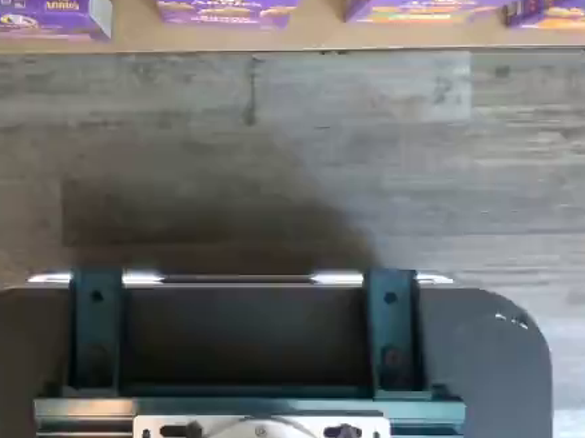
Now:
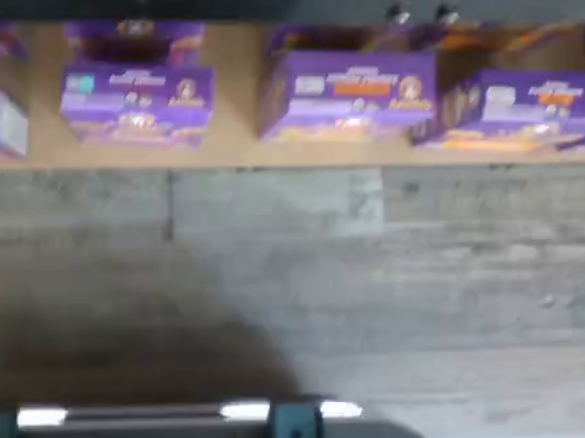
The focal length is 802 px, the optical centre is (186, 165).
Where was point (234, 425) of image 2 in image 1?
[328, 288]
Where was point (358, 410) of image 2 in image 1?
[449, 280]
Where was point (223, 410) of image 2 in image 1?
[315, 277]
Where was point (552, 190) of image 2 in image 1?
out of view
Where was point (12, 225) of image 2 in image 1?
[97, 108]
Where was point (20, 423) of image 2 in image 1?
[124, 282]
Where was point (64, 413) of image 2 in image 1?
[163, 276]
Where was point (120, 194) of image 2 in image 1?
[202, 78]
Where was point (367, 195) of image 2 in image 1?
[455, 80]
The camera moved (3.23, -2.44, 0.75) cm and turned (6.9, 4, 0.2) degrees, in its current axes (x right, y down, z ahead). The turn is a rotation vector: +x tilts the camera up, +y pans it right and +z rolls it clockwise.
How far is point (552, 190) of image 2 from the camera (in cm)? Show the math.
In image 1: out of view, so can't triangulate
Estimated depth ≈ 103.1 cm
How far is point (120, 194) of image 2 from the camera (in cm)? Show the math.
In image 1: (202, 78)
Lens distortion: small
Corrected for the turn = (202, 78) rotated by (-6.9, -4, -0.2) degrees = (146, 175)
Parallax in x = 146 − 120 = 26 px
Pixels from centre = 146 − 186 = -40 px
Depth = (focal length × move right − pixels from centre × move ahead) ÷ parallax = (802 × 3.23 − (-40) × 0.75) ÷ 26 = (2590.46 − (-30)) ÷ 26 = 2620.46 ÷ 26 = 100.8 cm
